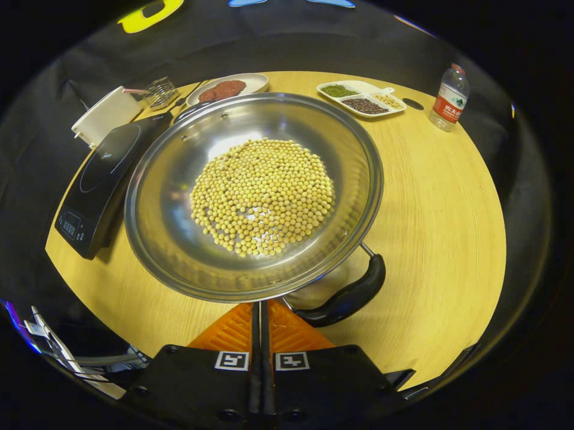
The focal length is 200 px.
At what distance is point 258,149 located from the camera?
0.735 feet

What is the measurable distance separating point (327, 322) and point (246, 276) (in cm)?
8.0

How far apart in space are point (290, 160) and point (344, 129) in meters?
0.07

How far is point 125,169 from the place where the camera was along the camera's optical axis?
8.99 inches

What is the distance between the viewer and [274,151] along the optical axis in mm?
220

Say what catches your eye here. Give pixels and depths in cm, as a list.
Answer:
- pot [158,197]: 17.9 cm
- induction cooktop [106,173]: 22.9 cm

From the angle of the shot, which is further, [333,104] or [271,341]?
[333,104]

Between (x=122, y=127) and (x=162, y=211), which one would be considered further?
(x=122, y=127)

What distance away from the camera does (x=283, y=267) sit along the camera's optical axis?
0.525 feet

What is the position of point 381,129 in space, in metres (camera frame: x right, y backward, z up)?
(0.169, -0.274, 0.167)

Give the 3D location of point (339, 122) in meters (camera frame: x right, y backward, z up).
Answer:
(0.057, -0.173, 0.108)

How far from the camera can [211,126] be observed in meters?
0.21

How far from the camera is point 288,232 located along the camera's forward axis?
0.18 m

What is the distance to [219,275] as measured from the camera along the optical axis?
0.15m

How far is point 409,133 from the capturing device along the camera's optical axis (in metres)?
0.27

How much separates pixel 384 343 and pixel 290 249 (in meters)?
0.17

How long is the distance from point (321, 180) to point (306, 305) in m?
0.15

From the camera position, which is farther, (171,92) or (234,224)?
(171,92)
